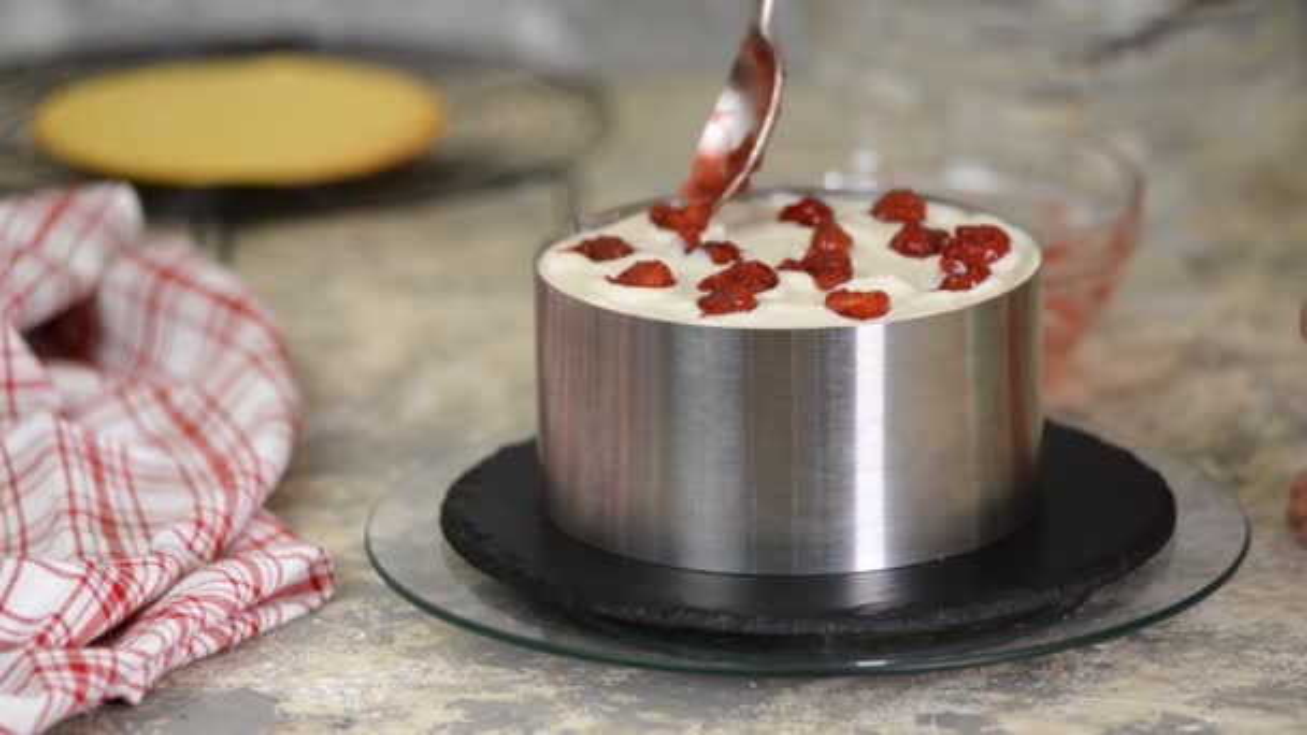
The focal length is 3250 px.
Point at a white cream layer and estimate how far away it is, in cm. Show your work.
Position in the image: (777, 248)
Endpoints: (540, 269), (1039, 261)
Span in the image = √((1039 - 540)² + (269 - 261)²) = 499 px
Physical span ≈ 17.9 cm
Depth = focal length × physical span / span in the image = 3250 × 17.9 / 499 = 116.6 cm
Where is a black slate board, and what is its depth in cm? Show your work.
Position in the image: (886, 602)
Endpoints: (474, 564), (1164, 544)
Span in the image = √((1164 - 474)² + (564 - 544)²) = 690 px
Physical span ≈ 24.0 cm
Depth = focal length × physical span / span in the image = 3250 × 24.0 / 690 = 113.0 cm
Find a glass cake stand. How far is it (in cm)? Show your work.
Position in the image: (695, 652)
Endpoints: (392, 587), (1237, 568)
Span in the image = √((1237 - 392)² + (587 - 568)²) = 845 px
Physical span ≈ 29.5 cm
Depth = focal length × physical span / span in the image = 3250 × 29.5 / 845 = 113.5 cm
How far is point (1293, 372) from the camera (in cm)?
144.3
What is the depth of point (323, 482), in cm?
133.1
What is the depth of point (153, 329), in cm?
142.3
